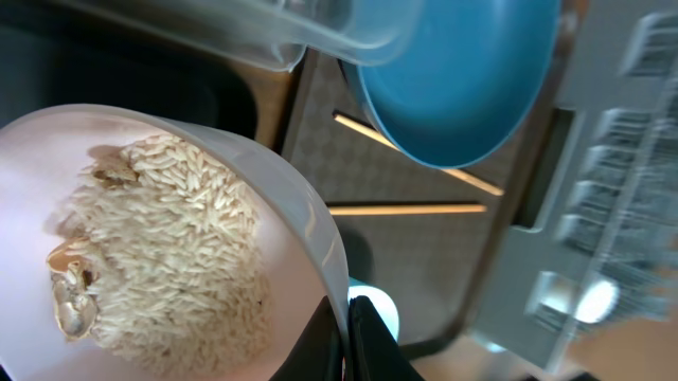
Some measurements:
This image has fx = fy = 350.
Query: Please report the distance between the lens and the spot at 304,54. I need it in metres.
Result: Around 0.224 metres
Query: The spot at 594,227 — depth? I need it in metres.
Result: Around 0.362 metres
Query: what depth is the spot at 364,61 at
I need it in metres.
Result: Around 0.249 metres
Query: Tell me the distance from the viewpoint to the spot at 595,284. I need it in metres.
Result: Around 0.371 metres
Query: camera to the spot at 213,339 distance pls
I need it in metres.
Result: Around 0.135 metres
